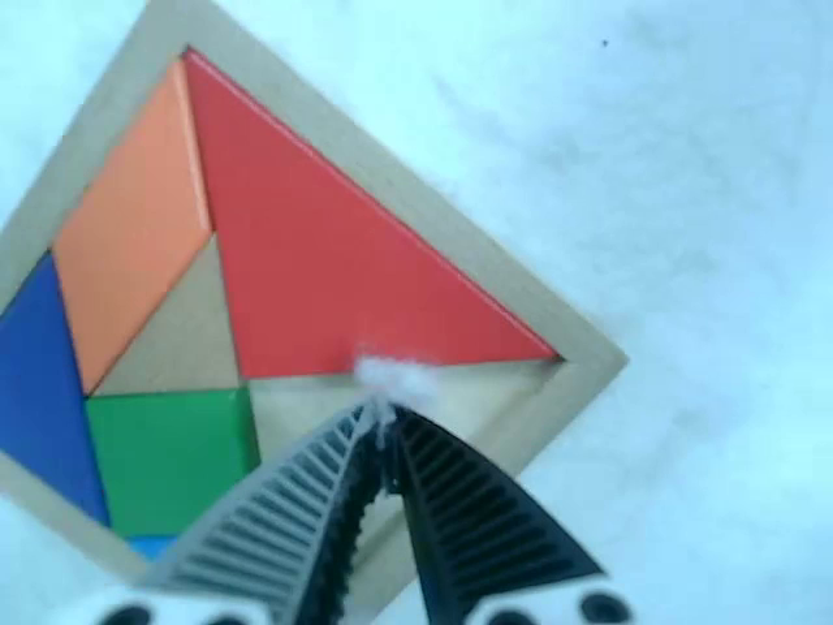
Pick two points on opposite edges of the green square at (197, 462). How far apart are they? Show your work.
True span ≈ 4.0 cm
Edge pixels: (97, 469), (258, 458)
Span in pixels = √((258 − 97)² + (469 − 458)²) = 161 px
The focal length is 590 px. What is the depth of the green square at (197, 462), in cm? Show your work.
Depth = focal length × true span / span in pixels = 590 × 4.0 / 161 = 14.7 cm
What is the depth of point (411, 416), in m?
0.117
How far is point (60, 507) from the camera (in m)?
0.154
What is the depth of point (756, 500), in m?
0.134
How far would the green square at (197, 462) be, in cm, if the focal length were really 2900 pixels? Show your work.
Depth = focal length × true span / span in pixels = 2900 × 4.0 / 161 = 72.0 cm
